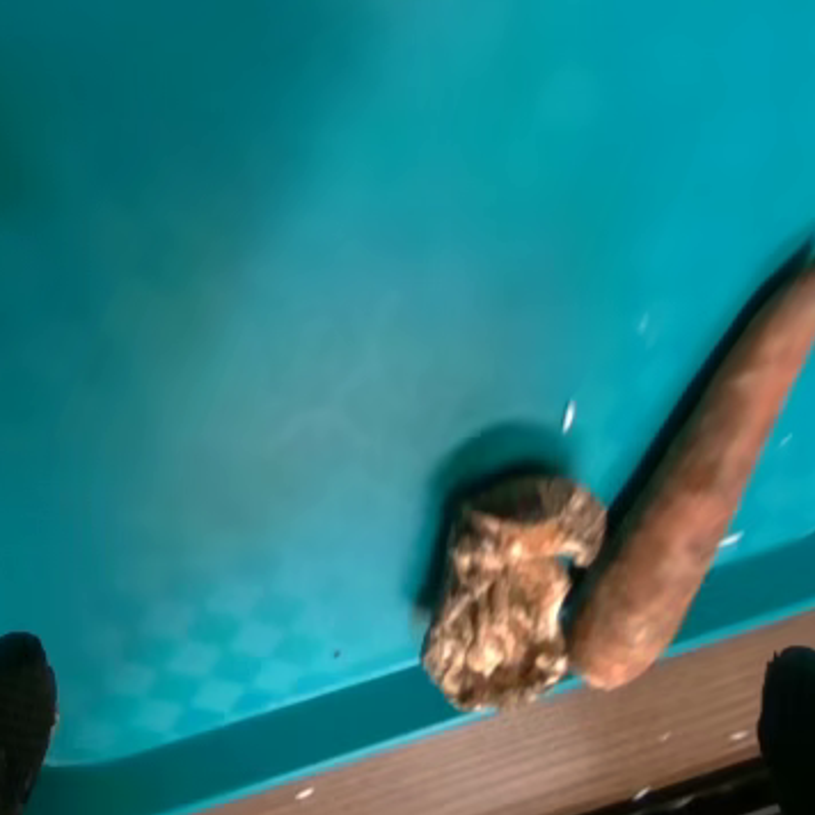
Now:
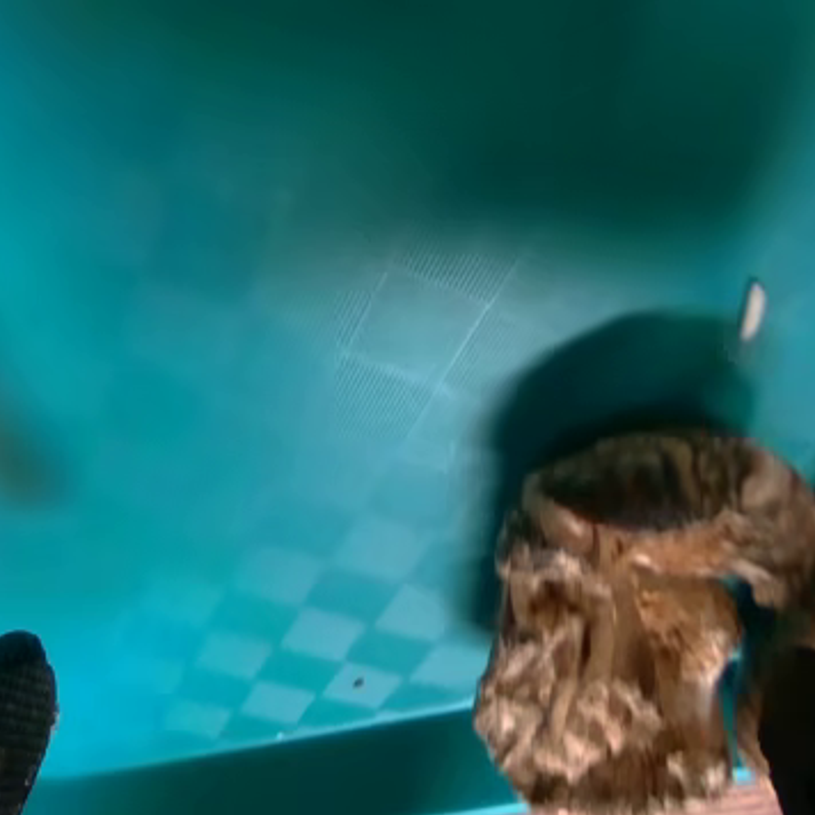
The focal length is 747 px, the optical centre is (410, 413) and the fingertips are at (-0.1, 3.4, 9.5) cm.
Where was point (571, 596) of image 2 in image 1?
[483, 569]
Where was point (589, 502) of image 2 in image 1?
[498, 512]
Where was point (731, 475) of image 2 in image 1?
[564, 495]
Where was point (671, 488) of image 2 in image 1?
[538, 503]
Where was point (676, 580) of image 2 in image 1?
[535, 559]
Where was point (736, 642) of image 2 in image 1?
[566, 589]
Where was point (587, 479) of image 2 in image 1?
[496, 500]
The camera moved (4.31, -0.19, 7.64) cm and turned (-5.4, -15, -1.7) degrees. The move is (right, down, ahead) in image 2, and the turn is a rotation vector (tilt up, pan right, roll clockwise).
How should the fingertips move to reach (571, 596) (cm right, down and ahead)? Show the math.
Match in image 1: (483, 569)
Lens distortion: small
Corrected for the turn = (483, 569) rotated by (5.4, 15, 1.7) degrees = (684, 509)
Shift in x = 684 - 571 = 113 px
Pixels from centre = 684 - 410 = 274 px
Depth = (focal length × move right - pixels from centre × move ahead) / shift = (747 × 4.31 - 274 × 7.64) / 113 = (3219.57 - 2093.36) / 113 = 1126.21 / 113 = 10.0 cm
Right of the camera = (x - centre x) × depth / focal length = (571 - 410) × 10.0 / 747 = 2.2 cm
Down from the camera = (y - centre y) × depth / focal length = (596 - 413) × 10.0 / 747 = 2.4 cm
Offset = (right, down, depth) - fingertips = (2.2, 2.4, 10.0) - (-0.1, 3.4, 9.5) = (2.3, -1.0, 0.5) cm
Would closing now pinch that exact spot? maybe
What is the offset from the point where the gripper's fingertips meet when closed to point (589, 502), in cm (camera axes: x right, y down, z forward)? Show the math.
Match in image 1: (498, 512)
Lens distortion: small
Corrected for the turn = (498, 512) rotated by (5.4, 15, 1.7) degrees = (704, 451)
Shift in x = 704 - 589 = 115 px
Pixels from centre = 704 - 410 = 294 px
Depth = (focal length × move right - pixels from centre × move ahead) / shift = (747 × 4.31 - 294 × 7.64) / 115 = (3219.57 - 2246.16) / 115 = 973.41 / 115 = 8.5 cm
Right of the camera = (x - centre x) × depth / focal length = (589 - 410) × 8.5 / 747 = 2.0 cm
Down from the camera = (y - centre y) × depth / focal length = (502 - 413) × 8.5 / 747 = 1.0 cm
Offset = (right, down, depth) - fingertips = (2.0, 1.0, 8.5) - (-0.1, 3.4, 9.5) = (2.1, -2.4, -1.0) cm
Would closing now pinch that exact spot? no
